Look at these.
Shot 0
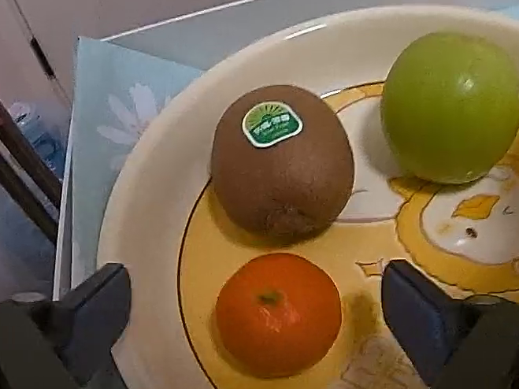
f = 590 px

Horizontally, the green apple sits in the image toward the right.
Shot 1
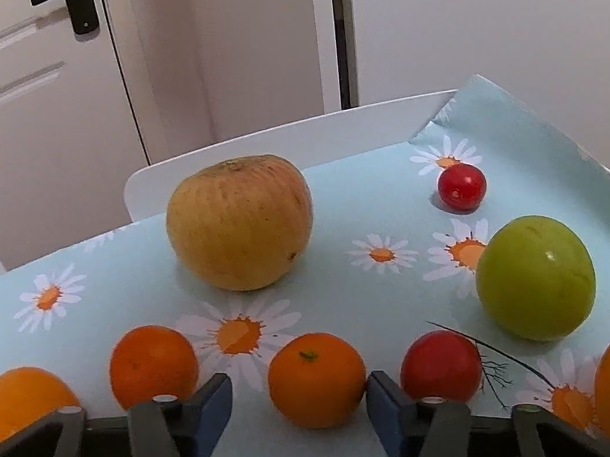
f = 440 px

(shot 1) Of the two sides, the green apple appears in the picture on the right.
